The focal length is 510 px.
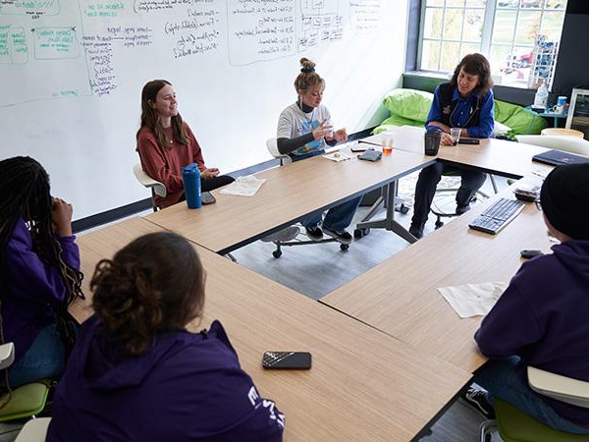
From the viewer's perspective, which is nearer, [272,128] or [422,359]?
[422,359]

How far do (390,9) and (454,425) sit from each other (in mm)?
5153

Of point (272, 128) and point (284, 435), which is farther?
point (272, 128)

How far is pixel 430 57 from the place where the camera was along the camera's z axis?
6.48 meters

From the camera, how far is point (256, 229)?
89.0 inches

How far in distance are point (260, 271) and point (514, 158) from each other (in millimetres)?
1759

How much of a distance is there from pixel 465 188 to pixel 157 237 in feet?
10.4

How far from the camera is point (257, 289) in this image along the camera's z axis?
1.79 m

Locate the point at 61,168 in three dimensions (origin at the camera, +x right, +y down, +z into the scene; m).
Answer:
(-1.70, -0.38, 3.67)

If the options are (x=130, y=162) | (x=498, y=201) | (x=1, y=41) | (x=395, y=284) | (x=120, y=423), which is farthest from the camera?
(x=130, y=162)

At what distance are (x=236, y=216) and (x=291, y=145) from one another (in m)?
0.99

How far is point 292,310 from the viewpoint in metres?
1.66

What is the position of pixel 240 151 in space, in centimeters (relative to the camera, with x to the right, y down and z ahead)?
(-52, -68, 493)

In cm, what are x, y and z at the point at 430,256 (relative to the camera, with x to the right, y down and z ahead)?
(54, 14, 203)

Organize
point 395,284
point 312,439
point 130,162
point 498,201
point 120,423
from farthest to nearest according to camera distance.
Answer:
point 130,162 > point 498,201 > point 395,284 > point 312,439 > point 120,423

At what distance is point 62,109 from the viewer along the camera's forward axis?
357 centimetres

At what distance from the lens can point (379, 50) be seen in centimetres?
603

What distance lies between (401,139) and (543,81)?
2.60m

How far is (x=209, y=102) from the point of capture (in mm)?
4478

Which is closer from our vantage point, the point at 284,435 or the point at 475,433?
the point at 284,435

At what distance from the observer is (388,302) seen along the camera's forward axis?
5.62 ft

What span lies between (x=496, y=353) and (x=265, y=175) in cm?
183

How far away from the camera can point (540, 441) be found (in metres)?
1.46
